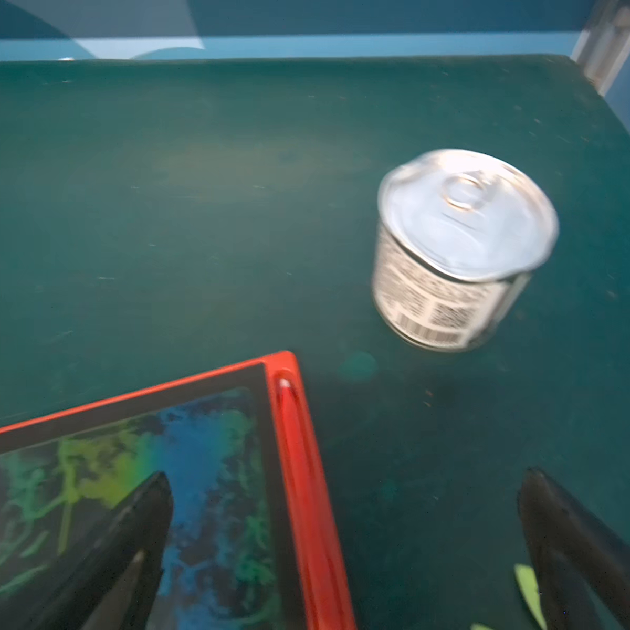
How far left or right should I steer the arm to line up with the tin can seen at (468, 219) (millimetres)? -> 60 mm to the right.
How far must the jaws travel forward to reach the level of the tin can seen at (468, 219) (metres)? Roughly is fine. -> 0.10 m.
